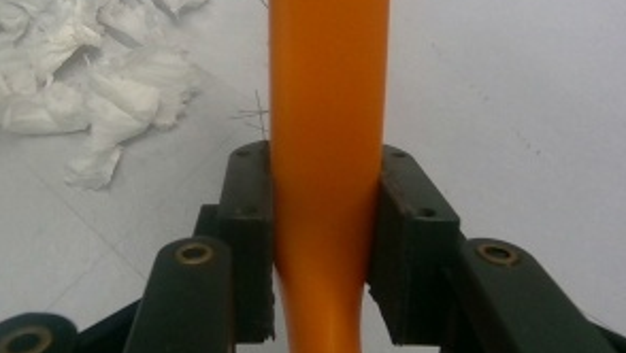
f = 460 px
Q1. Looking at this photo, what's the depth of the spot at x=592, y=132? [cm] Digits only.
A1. 21.6

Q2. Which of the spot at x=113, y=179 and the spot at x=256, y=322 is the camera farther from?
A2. spot at x=113, y=179

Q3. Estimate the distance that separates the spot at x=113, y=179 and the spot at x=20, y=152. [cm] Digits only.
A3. 5.0

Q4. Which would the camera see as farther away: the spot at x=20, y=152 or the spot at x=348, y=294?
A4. spot at x=20, y=152

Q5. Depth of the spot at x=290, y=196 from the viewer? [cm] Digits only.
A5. 8.9

